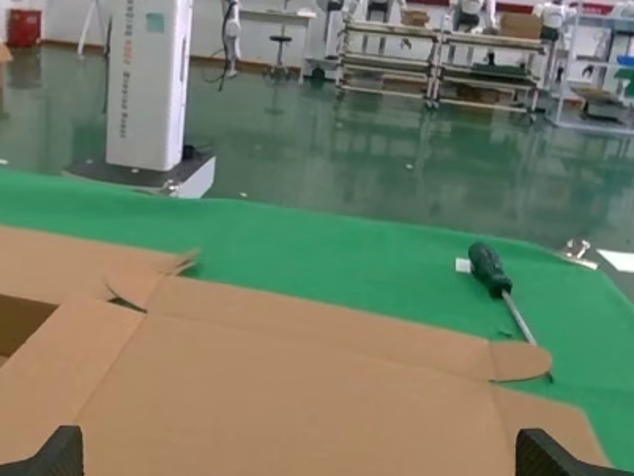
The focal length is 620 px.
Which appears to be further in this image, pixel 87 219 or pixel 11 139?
pixel 11 139

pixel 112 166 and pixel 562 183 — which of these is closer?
pixel 112 166

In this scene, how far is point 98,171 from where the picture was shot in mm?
2423

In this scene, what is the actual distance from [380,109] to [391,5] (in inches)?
49.91

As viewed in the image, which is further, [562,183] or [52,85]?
[52,85]

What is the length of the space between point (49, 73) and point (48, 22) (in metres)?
1.55

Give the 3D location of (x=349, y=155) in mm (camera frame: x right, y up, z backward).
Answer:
(217, 579, -4306)

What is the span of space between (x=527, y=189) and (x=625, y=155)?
1.75 metres

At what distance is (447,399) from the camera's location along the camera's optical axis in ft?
1.28

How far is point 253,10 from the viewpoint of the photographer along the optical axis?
21.593 ft

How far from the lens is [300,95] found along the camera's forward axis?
5989 millimetres

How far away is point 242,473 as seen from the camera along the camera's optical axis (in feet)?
1.02

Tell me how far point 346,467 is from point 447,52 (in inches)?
254.59

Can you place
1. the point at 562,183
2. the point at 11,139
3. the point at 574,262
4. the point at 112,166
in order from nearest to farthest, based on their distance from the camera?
1. the point at 574,262
2. the point at 112,166
3. the point at 11,139
4. the point at 562,183

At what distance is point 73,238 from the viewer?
0.65 m

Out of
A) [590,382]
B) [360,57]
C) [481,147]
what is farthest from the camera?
[360,57]

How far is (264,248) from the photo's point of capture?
70.0 cm

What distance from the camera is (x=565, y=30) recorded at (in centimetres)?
631.4

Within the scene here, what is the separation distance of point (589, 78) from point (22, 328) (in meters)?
6.84

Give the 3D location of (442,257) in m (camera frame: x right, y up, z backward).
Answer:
(0.143, -0.021, -0.740)

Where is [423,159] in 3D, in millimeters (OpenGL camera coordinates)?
(740, 556, -4421)

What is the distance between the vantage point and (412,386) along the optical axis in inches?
15.58

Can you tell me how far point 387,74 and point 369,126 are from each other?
1.52m
